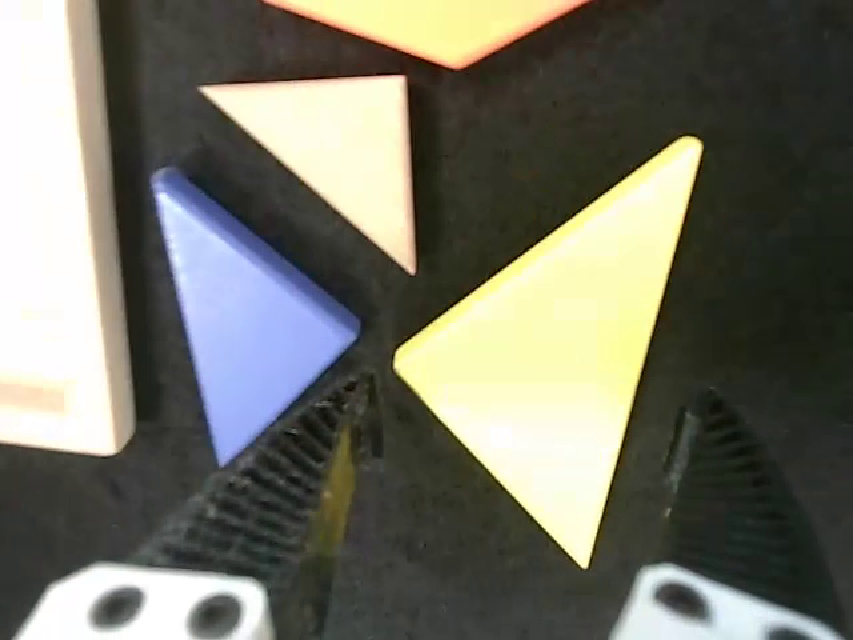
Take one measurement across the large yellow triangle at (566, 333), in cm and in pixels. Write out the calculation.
Physical span: about 4.0 cm
Edge pixels: (457, 303), (646, 355)
Span in the image = sqrt((646 - 457)^2 + (355 - 303)^2) = 196 px
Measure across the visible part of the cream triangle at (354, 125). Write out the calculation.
Physical span: about 2.5 cm
Edge pixels: (306, 181), (398, 76)
Span in the image = sqrt((398 - 306)^2 + (181 - 76)^2) = 140 px
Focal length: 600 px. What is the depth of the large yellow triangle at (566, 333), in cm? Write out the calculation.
Distance = focal length * physical span / span in the image = 600 * 4.0 / 196 = 12.2 cm
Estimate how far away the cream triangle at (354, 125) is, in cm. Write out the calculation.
Distance = focal length * physical span / span in the image = 600 * 2.5 / 140 = 10.7 cm
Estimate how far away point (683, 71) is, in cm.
10.4
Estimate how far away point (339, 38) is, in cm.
10.4
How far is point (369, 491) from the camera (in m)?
0.145
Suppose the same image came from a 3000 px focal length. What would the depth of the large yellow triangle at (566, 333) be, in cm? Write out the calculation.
Distance = focal length * physical span / span in the image = 3000 * 4.0 / 196 = 61.2 cm
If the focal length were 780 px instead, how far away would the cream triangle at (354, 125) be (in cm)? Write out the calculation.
Distance = focal length * physical span / span in the image = 780 * 2.5 / 140 = 13.9 cm
